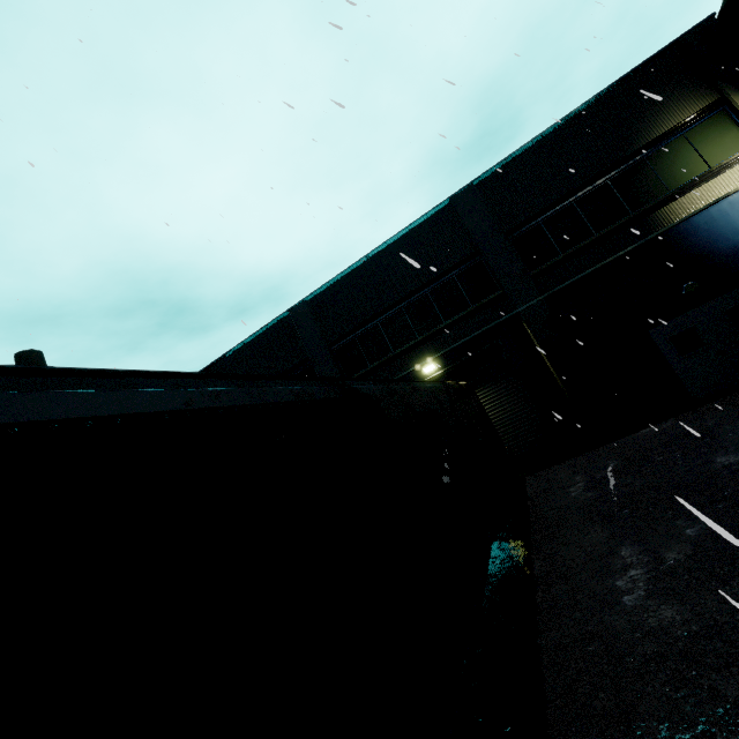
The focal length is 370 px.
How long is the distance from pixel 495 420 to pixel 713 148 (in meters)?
10.7

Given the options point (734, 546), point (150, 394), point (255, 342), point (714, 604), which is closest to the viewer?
point (150, 394)

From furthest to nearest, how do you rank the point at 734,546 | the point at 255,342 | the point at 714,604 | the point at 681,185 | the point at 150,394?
the point at 255,342, the point at 681,185, the point at 734,546, the point at 714,604, the point at 150,394

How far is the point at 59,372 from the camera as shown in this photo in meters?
1.37

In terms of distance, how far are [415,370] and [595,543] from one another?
29.2ft

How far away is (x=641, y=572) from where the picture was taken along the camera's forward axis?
4910mm

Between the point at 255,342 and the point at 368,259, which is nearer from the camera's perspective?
the point at 368,259

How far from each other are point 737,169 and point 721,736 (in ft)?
47.7

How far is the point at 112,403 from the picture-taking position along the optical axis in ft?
4.80

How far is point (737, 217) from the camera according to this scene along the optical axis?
1091 centimetres

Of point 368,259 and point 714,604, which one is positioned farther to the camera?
point 368,259

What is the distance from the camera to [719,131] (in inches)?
442

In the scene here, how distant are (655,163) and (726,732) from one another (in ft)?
47.6

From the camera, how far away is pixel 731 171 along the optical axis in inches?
433

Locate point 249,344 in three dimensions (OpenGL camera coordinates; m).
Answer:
(-5.61, 1.17, -17.34)

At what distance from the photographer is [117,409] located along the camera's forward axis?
1467mm

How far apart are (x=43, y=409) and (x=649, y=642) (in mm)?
5406

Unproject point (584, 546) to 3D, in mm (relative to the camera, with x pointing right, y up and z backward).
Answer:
(3636, -2992, -6238)

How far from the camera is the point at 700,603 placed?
396 cm

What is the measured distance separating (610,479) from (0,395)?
410 inches

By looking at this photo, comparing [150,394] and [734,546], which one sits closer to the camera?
[150,394]

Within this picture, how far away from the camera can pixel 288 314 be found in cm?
1662

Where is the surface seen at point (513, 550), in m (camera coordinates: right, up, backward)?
(2.89, -3.64, -7.44)
